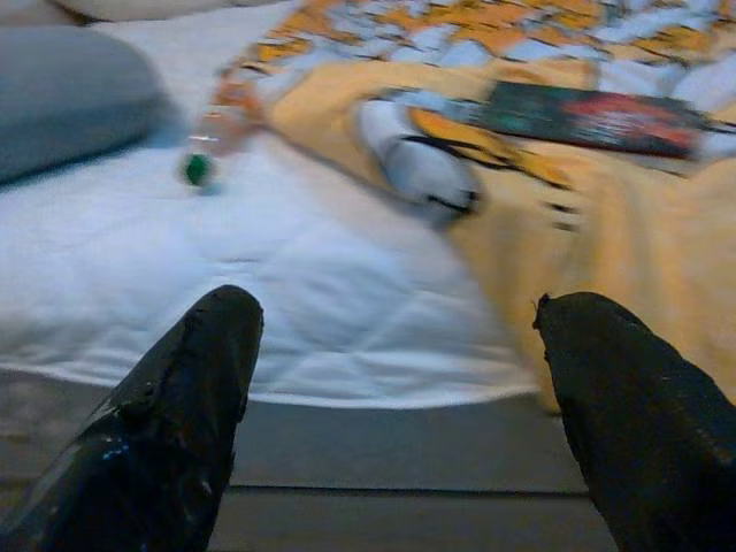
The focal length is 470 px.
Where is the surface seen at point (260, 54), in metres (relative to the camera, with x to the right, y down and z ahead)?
(-0.182, -0.372, 0.792)

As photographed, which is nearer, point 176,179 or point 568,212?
point 568,212

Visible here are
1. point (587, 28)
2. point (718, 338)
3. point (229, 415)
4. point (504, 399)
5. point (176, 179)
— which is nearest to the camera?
point (229, 415)

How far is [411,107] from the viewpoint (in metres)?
0.39

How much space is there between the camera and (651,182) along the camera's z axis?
33.5 centimetres

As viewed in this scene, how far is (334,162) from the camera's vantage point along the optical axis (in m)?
0.46

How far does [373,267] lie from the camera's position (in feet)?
1.22

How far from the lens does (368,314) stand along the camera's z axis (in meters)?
0.37

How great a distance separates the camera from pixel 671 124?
0.39 metres

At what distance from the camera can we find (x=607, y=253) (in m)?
0.30

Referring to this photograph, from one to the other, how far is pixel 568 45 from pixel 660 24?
5.30 inches

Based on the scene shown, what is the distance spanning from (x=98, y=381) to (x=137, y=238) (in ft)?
0.43

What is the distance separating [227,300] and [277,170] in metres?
0.40

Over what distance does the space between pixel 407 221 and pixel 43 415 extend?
1.307ft

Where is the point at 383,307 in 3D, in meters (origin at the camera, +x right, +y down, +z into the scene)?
(0.012, 0.026, 0.367)

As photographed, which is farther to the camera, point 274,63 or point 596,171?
point 274,63

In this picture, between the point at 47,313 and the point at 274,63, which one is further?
the point at 274,63

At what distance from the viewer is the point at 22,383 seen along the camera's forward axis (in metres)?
0.42

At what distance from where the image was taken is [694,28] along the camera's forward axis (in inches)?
24.03

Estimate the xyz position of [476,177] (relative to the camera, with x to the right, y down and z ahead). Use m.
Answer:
(0.073, -0.065, 0.318)

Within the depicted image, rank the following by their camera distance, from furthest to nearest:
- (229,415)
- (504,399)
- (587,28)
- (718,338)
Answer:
(587,28) > (504,399) > (718,338) > (229,415)

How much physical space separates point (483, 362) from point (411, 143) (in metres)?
0.17

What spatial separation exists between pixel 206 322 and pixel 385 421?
32.9 cm
